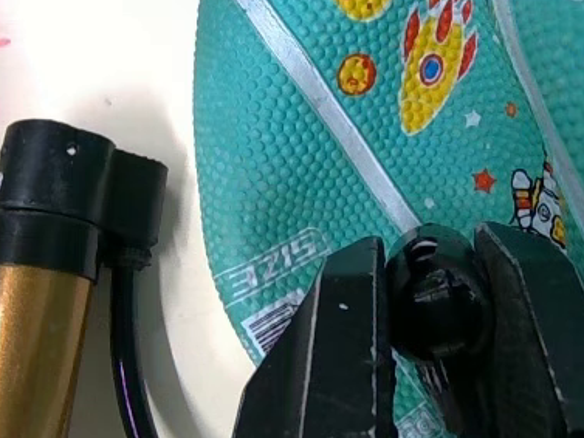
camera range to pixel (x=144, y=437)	0.169 m
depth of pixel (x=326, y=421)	0.062 m
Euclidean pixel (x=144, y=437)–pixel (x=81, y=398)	0.025 m
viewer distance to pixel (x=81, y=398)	0.182 m
